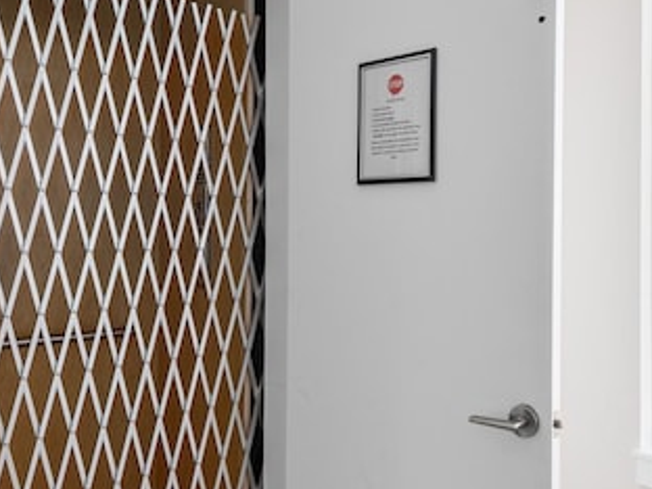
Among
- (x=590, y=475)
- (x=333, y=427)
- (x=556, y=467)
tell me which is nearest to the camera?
(x=556, y=467)

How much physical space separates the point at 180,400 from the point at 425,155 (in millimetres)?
963

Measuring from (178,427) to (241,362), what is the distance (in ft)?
0.79

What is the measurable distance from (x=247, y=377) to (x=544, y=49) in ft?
4.14

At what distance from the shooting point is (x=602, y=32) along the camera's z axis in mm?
2446

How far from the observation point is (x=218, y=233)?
7.16 feet

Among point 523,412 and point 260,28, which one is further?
point 260,28

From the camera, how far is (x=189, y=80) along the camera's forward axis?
6.91 ft

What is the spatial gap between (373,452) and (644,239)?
1116 mm

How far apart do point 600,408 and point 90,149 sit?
5.65 ft

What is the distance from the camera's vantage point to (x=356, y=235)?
1.88 meters

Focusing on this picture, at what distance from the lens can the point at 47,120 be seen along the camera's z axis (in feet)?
7.18

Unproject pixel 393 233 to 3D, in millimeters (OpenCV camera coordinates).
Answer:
(159, -27, 1792)

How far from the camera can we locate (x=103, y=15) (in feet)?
6.70

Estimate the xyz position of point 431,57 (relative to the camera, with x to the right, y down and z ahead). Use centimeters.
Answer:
(23, -41, 170)

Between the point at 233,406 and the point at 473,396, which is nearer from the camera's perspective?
the point at 473,396

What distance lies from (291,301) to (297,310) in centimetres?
3

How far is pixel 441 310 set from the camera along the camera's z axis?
1.69 m

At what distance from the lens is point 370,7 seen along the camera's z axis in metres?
1.84

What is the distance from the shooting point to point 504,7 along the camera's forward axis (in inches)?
60.9

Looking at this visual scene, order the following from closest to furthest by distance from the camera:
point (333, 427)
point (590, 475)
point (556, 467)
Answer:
point (556, 467), point (333, 427), point (590, 475)

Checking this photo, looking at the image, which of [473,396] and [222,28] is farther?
[222,28]

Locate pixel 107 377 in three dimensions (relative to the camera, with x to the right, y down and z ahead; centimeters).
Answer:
(-67, 41, 250)
